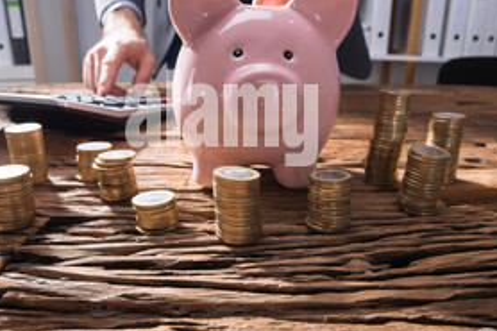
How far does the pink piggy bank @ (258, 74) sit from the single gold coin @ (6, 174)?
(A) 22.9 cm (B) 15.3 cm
(B)
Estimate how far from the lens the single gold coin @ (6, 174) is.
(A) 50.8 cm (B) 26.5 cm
(B)
